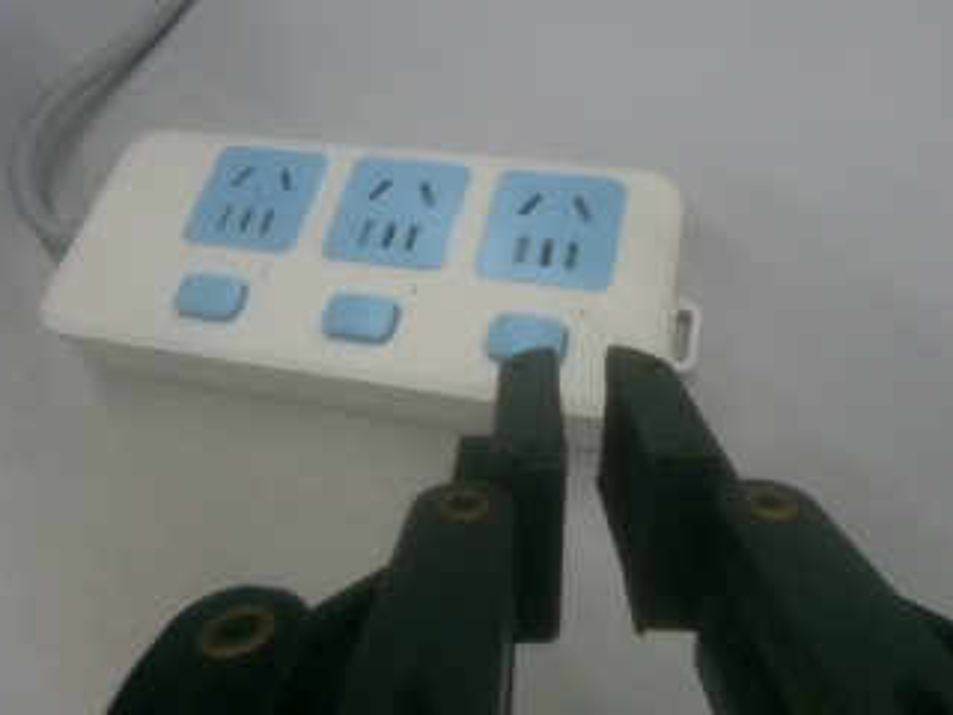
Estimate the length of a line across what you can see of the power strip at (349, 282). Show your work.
True size ≈ 17.5 cm
Edge pixels: (69, 254), (697, 317)
Size in the image = sqrt((697 - 69)^2 + (317 - 254)^2) = 631 px
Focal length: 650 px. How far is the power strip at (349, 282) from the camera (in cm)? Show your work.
Depth = focal length * true size / size in the image = 650 * 17.5 / 631 = 18.0 cm
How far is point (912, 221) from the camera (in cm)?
18.8
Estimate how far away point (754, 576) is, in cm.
6.2
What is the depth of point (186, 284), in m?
0.166
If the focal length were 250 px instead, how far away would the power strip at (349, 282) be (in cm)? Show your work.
Depth = focal length * true size / size in the image = 250 * 17.5 / 631 = 6.9 cm
